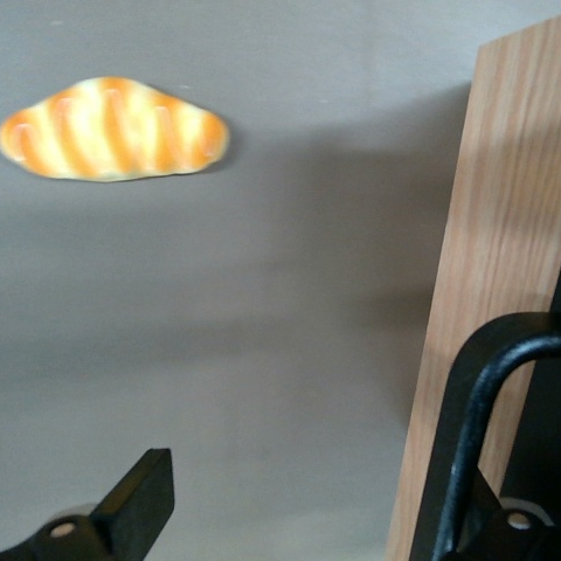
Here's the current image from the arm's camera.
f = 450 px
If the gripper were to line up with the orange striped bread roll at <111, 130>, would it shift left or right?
left
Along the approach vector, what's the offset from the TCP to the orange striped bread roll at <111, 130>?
approximately 14 centimeters
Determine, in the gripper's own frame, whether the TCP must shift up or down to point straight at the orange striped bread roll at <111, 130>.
up
